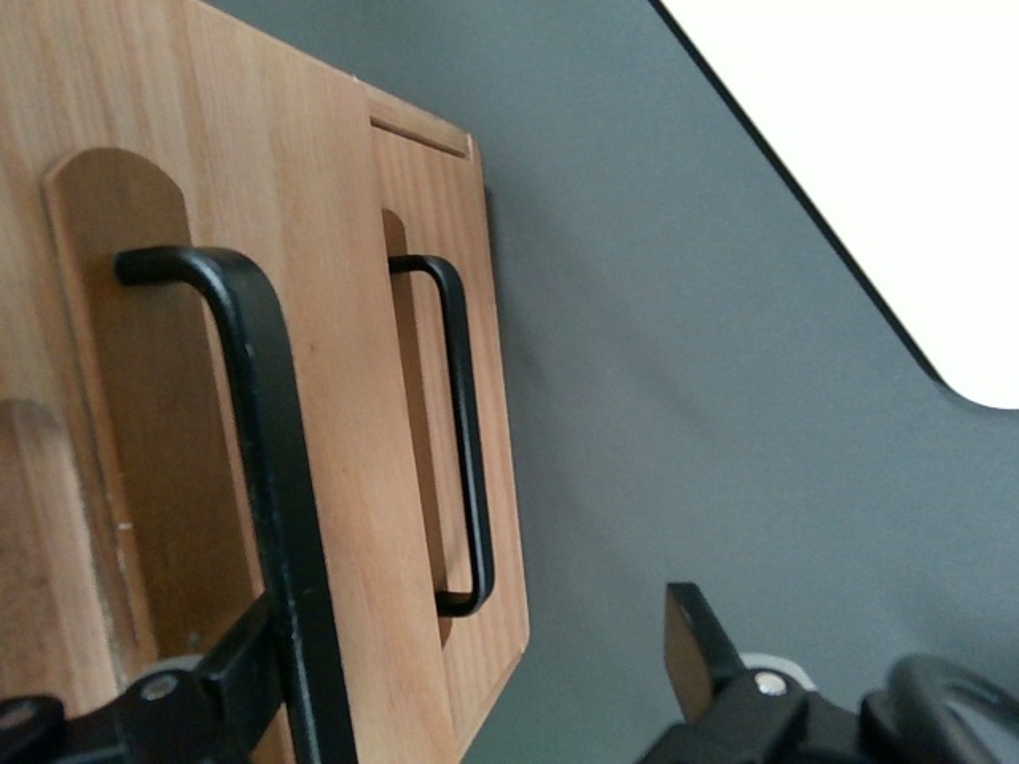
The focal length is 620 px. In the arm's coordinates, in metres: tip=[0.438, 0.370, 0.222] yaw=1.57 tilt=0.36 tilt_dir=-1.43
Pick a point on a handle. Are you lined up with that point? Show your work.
Handle: pixel (454, 604)
Going straight down, the gripper lands at: (641, 399)
Offset right in the picture ≈ -0.065 m
Offset up in the picture ≈ -0.076 m
Picture right, in the arm's axes = (cos(yaw), sin(yaw)) = (cos(1.57), sin(1.57)) = (0.001, 1.000)
Picture up, in the arm's axes = (-sin(yaw), cos(yaw)) = (-1.000, 0.001)
Move = offset right * picture right + offset up * picture up = -0.065 * (0.001, 1.000) + (-0.076) * (-1.000, 0.001) = (0.076, -0.065) m
Goal = tip + move = (0.438, 0.370) + (0.076, -0.065) = (0.514, 0.305) m
Length of the move = sqrt(0.076^2 + (-0.065)^2) = 0.100 m
Lined up (within 0.02 m)? 0.100 >= 0.02, so no
